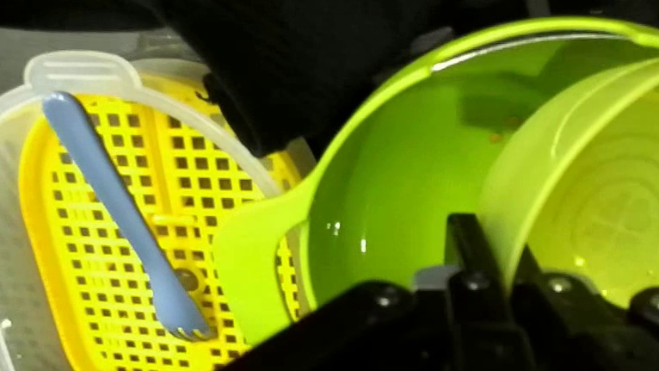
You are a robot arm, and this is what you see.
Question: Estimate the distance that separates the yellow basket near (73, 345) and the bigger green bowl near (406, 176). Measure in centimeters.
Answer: Approximately 23.1 cm.

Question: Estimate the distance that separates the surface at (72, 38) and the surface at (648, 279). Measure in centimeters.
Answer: Approximately 28.6 cm.

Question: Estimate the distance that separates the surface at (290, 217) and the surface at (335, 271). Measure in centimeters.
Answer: Approximately 4.0 cm.

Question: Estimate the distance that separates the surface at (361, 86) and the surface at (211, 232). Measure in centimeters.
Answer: Approximately 12.0 cm.

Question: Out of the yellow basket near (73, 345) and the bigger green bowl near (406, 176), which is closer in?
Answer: The bigger green bowl.

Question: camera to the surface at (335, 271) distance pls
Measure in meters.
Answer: Approximately 0.264 m.

